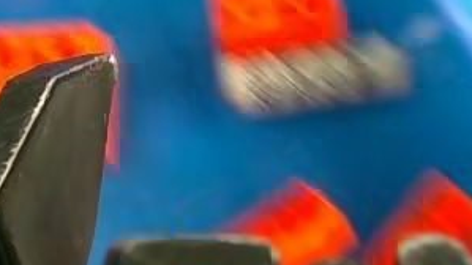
- From where this photo was taken, how far away is the blurred battery @ column 316, row 74 (meters)? Answer in JSON.
- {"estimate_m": 0.172}
- Longest visible extent of the blurred battery @ column 316, row 74 (meters)? Answer in JSON.
- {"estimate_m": 0.053}
- Can the hand, opened 0.04 m, get around the blurred battery @ column 316, row 74? Answer in JSON.
- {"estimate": true}
